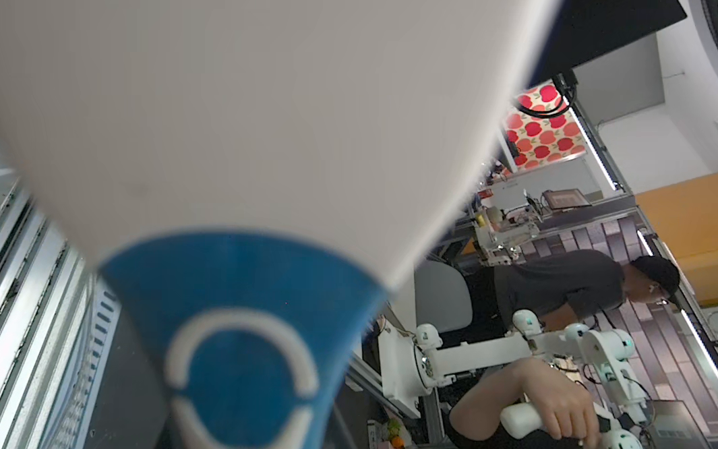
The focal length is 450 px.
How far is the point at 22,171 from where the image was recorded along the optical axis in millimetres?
45

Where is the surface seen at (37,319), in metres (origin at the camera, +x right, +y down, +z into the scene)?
(-0.288, 0.083, 0.372)

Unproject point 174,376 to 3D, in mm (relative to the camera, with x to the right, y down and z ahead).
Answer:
(-23, 18, 56)

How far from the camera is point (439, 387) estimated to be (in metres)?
1.042

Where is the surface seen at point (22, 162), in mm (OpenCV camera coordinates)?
(-38, -6, 44)

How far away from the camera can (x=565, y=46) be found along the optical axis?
818mm

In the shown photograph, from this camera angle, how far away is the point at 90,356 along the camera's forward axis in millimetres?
412

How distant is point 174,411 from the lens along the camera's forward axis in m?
0.058

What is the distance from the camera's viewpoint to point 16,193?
37.1cm

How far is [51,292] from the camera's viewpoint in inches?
15.28

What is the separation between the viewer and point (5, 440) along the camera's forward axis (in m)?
0.331

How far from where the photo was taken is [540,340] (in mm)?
958
